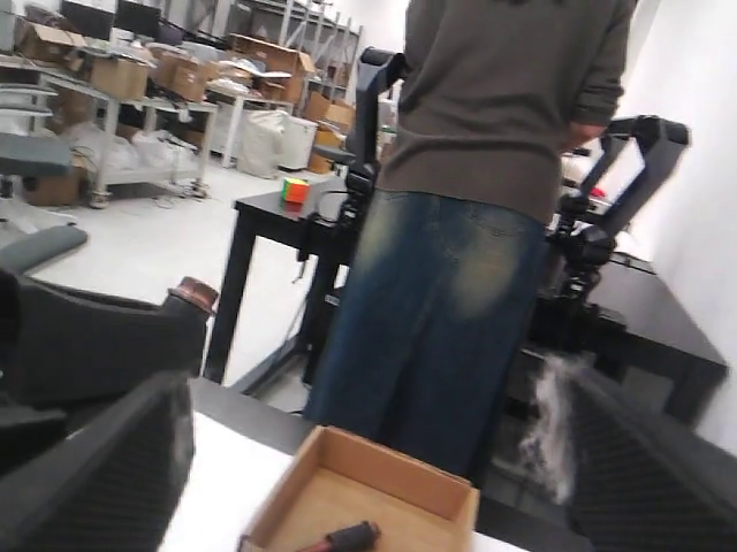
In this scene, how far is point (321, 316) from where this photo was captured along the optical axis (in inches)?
81.18

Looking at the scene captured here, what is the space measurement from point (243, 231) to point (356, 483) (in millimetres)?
1007

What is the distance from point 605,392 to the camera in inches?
3.96

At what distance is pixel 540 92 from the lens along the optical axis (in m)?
0.992

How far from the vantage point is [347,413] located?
1.117 m

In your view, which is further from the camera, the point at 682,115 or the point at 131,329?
the point at 682,115

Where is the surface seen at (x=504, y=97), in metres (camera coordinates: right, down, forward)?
(0.235, -0.264, 0.980)

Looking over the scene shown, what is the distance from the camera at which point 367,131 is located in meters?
1.240

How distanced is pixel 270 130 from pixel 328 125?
0.947 meters

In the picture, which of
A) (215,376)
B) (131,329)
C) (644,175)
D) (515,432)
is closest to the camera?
(131,329)

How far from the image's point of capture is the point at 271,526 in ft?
1.451

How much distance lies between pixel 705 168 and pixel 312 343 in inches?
56.39

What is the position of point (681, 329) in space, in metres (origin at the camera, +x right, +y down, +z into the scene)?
(0.744, 0.191, 1.357)

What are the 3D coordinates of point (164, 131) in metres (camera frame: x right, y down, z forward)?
(-1.457, -0.838, 4.038)

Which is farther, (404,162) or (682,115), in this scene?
(682,115)

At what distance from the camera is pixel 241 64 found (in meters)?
5.077

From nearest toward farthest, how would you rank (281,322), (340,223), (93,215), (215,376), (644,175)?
(644,175), (340,223), (215,376), (281,322), (93,215)

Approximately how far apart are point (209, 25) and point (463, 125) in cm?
585.6

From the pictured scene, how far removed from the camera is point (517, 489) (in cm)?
179.1

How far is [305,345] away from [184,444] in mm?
2111

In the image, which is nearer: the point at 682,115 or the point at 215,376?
the point at 215,376

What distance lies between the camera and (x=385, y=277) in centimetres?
103.6

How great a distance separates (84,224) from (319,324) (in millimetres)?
1626
